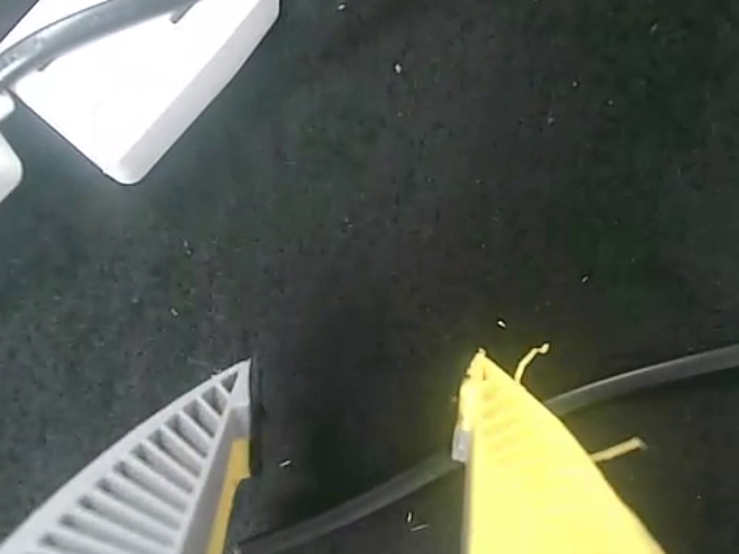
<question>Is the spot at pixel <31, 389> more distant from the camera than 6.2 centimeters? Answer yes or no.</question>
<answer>Yes.</answer>
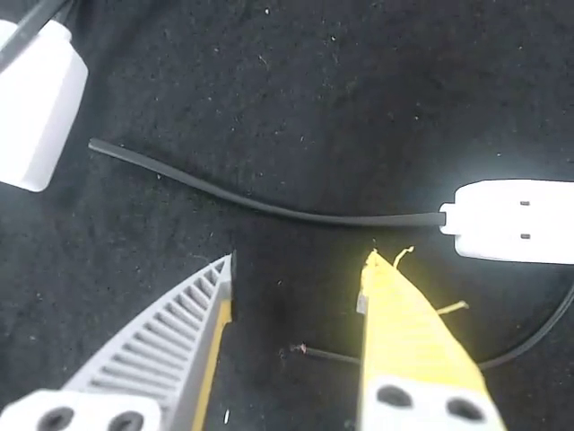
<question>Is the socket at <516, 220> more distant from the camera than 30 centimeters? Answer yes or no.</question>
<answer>No.</answer>
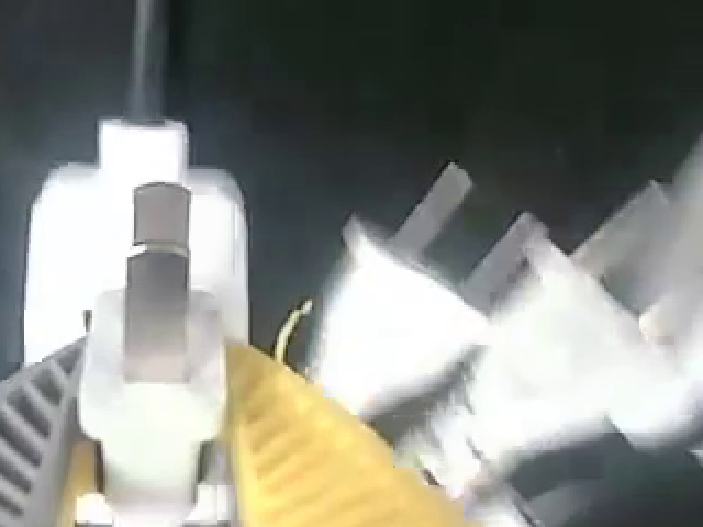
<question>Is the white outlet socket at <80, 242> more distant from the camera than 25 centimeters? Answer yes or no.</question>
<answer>No.</answer>
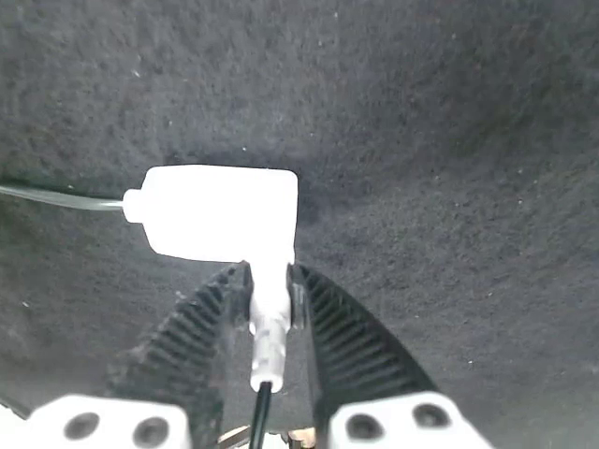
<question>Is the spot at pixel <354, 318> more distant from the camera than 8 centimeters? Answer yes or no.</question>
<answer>Yes.</answer>
